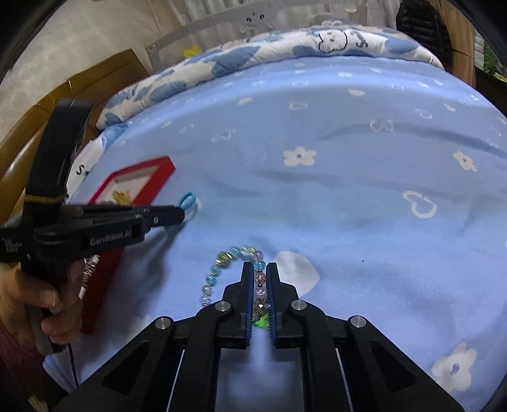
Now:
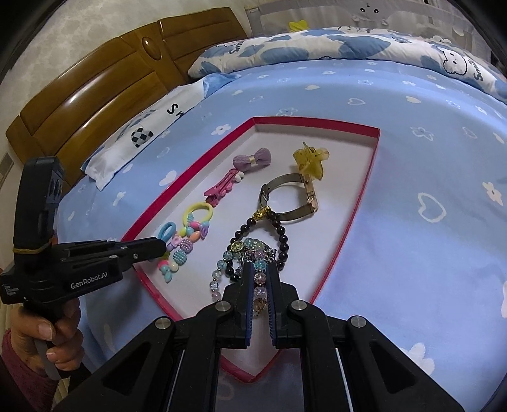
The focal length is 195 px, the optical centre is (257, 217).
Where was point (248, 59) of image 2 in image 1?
[139, 102]
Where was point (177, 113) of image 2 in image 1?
[84, 173]
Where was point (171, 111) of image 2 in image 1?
[79, 172]
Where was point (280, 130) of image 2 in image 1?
[126, 178]
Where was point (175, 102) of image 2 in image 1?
[82, 163]
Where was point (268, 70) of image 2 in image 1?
[152, 111]
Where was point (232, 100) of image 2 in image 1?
[116, 153]
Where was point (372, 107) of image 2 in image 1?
[195, 129]
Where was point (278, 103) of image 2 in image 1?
[137, 150]
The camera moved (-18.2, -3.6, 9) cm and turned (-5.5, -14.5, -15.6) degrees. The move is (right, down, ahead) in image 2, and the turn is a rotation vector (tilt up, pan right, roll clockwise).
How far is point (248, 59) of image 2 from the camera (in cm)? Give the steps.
Same point in image 1: (139, 102)
Lens distortion: too large to triangulate
Depth by eye ≈ 71.1 cm
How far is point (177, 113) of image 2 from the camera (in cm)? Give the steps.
Same point in image 1: (84, 173)
Lens distortion: too large to triangulate
Depth by eye ≈ 54.8 cm
